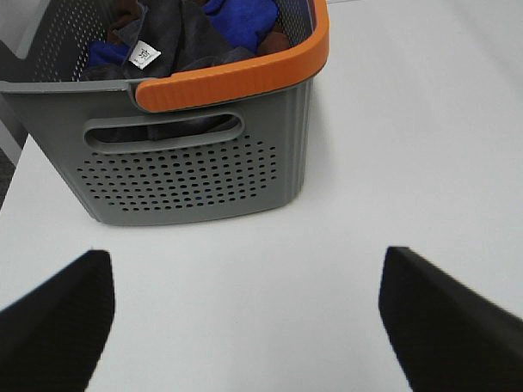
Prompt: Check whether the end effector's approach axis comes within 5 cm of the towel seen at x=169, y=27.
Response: No

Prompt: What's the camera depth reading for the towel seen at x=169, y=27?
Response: 47.0 cm

